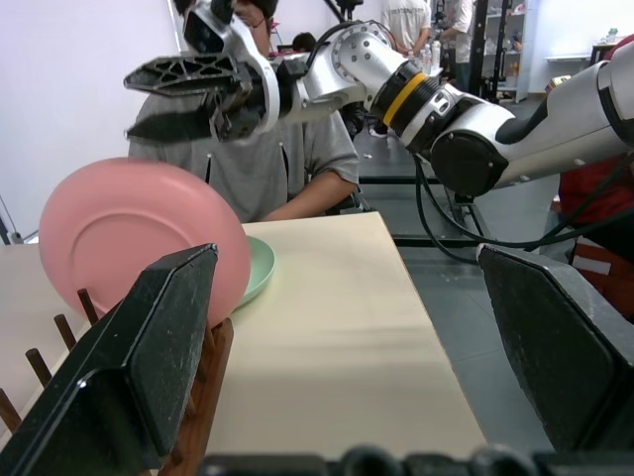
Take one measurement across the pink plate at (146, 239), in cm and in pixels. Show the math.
Physical size ≈ 17.8 cm
Edges: (39, 230), (248, 248)
Size in the image = sqrt((248 - 39)^2 + (248 - 230)^2) = 210 px
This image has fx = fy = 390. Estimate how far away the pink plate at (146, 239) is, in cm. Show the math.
Depth = focal length * physical size / size in the image = 390 * 17.8 / 210 = 33.1 cm
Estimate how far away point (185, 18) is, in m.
0.340
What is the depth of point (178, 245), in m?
0.335
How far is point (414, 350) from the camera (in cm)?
37.5
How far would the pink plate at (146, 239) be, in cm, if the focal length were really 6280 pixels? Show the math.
Depth = focal length * physical size / size in the image = 6280 * 17.8 / 210 = 532.3 cm
